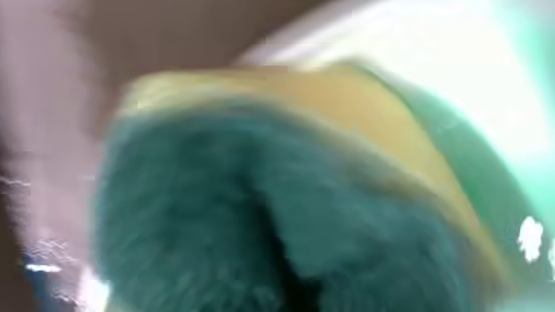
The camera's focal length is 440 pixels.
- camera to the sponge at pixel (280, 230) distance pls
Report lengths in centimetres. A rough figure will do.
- about 7 cm
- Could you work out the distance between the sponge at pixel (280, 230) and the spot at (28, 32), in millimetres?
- about 60 mm
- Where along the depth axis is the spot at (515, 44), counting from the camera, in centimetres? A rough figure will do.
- about 7 cm
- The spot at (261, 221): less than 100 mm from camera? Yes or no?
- yes
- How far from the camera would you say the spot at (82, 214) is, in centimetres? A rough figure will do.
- about 10 cm
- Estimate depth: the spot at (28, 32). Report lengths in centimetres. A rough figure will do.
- about 8 cm
